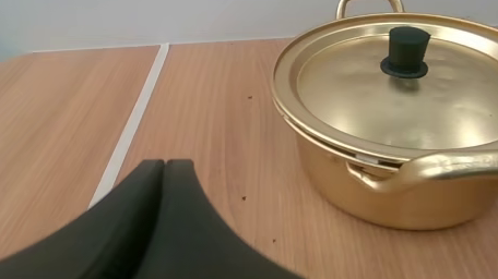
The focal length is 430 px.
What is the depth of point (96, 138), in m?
0.374
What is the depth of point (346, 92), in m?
0.267
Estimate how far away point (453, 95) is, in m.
0.247
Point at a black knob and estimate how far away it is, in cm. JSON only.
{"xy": [404, 51], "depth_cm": 25.7}
